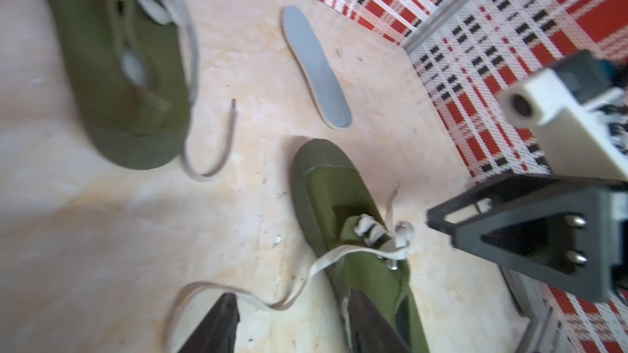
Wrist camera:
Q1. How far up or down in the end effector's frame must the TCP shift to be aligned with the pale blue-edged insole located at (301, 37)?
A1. up by 91 mm

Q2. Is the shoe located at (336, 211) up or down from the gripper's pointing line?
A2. down

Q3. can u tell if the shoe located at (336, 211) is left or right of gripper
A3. right

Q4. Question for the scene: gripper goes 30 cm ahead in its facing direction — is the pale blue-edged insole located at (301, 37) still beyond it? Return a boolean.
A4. true

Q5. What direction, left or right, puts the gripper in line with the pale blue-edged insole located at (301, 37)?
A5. right

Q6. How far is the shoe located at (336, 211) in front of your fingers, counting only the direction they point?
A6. about 129 mm

